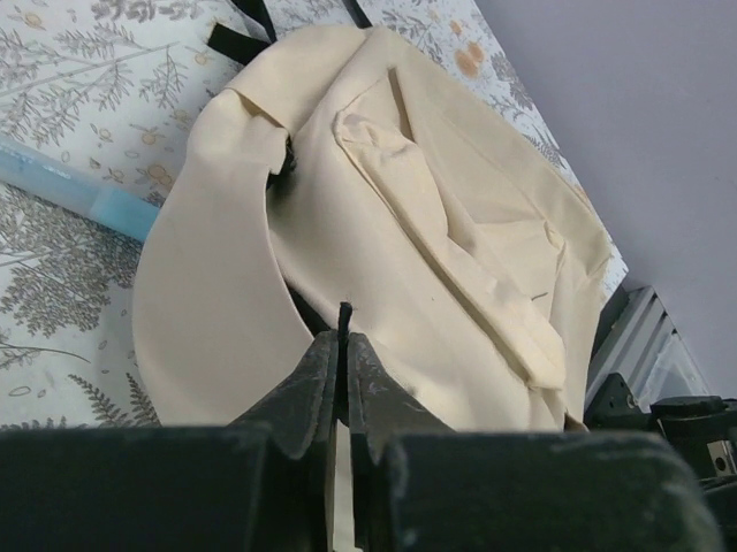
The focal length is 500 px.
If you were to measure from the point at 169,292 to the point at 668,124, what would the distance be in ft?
2.127

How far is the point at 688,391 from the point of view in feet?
2.241

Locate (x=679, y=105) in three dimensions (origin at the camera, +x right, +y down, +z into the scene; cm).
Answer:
(38.1, -21.0, 61.7)

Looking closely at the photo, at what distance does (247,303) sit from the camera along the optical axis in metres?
0.220

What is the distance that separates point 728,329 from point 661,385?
0.143 m

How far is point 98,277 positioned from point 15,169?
6.9 cm

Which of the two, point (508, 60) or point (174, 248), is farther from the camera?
point (508, 60)

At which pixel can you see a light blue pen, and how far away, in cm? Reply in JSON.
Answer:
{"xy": [46, 177], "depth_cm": 26.1}

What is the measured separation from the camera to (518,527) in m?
0.030

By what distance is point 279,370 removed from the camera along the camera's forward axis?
0.698 feet

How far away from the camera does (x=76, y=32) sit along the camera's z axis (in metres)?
0.314

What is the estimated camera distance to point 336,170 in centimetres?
26.6

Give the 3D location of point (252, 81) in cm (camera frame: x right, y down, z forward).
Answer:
(-6.5, -10.9, 27.3)

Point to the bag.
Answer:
(438, 220)

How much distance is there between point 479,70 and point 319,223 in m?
0.461

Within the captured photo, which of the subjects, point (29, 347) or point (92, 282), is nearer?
point (29, 347)

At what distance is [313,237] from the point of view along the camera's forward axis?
0.857 ft

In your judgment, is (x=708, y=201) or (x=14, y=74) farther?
(x=708, y=201)

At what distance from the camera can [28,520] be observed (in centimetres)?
2.9
